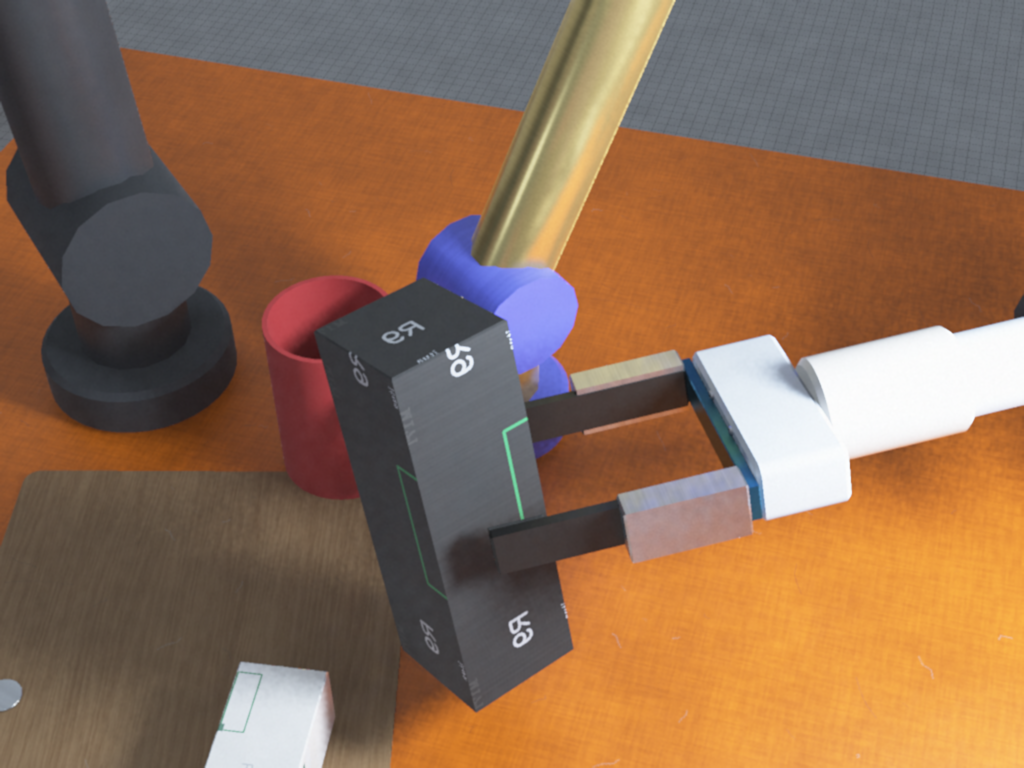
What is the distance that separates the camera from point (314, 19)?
2670 mm

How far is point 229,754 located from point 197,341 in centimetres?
32.3

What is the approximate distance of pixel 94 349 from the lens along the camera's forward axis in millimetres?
967

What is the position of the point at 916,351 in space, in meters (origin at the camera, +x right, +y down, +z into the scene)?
(0.195, -0.016, 0.739)

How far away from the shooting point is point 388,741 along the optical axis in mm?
807

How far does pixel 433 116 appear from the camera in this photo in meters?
1.241

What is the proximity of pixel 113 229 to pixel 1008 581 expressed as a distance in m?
0.554

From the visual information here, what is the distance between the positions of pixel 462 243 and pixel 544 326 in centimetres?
6.8

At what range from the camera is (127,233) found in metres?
0.887

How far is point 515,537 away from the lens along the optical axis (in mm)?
699

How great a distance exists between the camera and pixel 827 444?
70.4 cm

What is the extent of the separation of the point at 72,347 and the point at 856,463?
50.5 cm

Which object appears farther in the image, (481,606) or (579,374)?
(579,374)

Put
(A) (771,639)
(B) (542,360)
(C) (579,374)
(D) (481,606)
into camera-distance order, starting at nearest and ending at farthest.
1. (D) (481,606)
2. (C) (579,374)
3. (A) (771,639)
4. (B) (542,360)

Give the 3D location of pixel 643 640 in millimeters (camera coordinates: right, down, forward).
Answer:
(74, 143, 855)

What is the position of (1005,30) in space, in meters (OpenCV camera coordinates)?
(0.843, -0.604, 2.612)

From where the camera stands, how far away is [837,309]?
1060 mm

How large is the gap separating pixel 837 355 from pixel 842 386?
21mm

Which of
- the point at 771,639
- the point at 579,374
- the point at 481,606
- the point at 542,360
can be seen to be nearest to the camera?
the point at 481,606

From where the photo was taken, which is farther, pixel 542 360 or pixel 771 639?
pixel 542 360

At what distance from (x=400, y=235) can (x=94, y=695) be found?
432mm

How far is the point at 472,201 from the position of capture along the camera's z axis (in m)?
1.157
